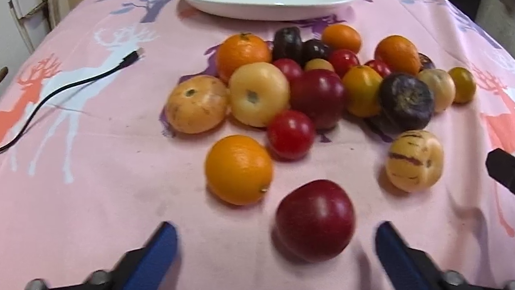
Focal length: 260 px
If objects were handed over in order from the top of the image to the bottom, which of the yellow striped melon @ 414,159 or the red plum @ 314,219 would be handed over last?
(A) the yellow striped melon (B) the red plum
B
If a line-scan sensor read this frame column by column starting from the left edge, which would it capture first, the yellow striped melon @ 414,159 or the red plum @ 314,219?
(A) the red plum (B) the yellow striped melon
A
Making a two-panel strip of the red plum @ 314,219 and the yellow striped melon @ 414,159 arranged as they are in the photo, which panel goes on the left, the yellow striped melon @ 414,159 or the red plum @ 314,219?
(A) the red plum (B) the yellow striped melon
A
